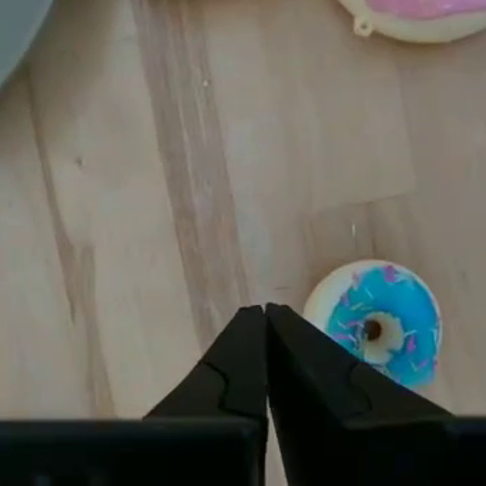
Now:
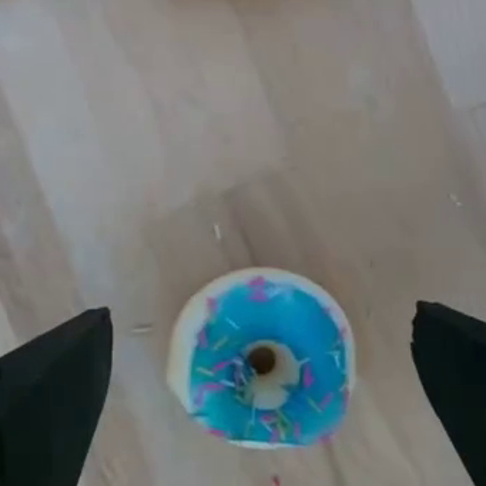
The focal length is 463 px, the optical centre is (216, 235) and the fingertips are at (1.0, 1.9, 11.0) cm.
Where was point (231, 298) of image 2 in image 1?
[371, 276]
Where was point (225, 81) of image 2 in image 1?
[379, 123]
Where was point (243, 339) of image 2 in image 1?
[372, 307]
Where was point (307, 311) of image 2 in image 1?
[419, 296]
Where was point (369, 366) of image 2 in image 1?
[447, 352]
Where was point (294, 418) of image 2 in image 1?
[395, 372]
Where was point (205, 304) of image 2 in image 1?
[351, 276]
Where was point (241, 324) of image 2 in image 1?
[375, 295]
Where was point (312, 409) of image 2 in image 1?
[411, 368]
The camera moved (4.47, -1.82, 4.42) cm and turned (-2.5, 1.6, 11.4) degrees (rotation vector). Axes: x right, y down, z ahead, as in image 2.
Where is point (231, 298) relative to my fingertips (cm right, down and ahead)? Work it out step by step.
In image 1: (371, 276)
Lens distortion: small
With the camera's turn undone = (371, 276) rotated by (2.5, -1.6, -11.4) degrees = (360, 226)
Disparity in x = 360 − 231 = 129 px
Pixels from centre = 360 − 216 = 144 px
Depth = (focal length × move right − pixels from centre × move ahead) / disparity = (463 × 4.47 − 144 × 4.42) / 129 = (2069.61 − 636.48) / 129 = 1433.13 / 129 = 11.1 cm
Right of the camera = (x − centre x) × depth / focal length = (231 − 216) × 11.1 / 463 = 0.4 cm
Down from the camera = (y − centre y) × depth / focal length = (298 − 235) × 11.1 / 463 = 1.5 cm
Offset = (right, down, depth) − fingertips = (0.4, 1.5, 11.1) − (1.0, 1.9, 11.0) = (-0.6, -0.4, 0.1) cm
Between the fingers? yes
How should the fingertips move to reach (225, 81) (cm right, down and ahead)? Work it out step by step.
In image 1: (379, 123)
Lens distortion: small
With the camera's turn undone = (379, 123) rotated by (2.5, -1.6, -11.4) degrees = (339, 74)
Disparity in x = 339 − 225 = 114 px
Pixels from centre = 339 − 216 = 123 px
Depth = (focal length × move right − pixels from centre × move ahead) / disparity = (463 × 4.47 − 123 × 4.42) / 114 = (2069.61 − 543.66) / 114 = 1525.95 / 114 = 13.4 cm
Right of the camera = (x − centre x) × depth / focal length = (225 − 216) × 13.4 / 463 = 0.3 cm
Down from the camera = (y − centre y) × depth / focal length = (81 − 235) × 13.4 / 463 = -4.5 cm
Offset = (right, down, depth) − fingertips = (0.3, -4.5, 13.4) − (1.0, 1.9, 11.0) = (-0.7, -6.4, 2.4) cm
Between the fingers? no
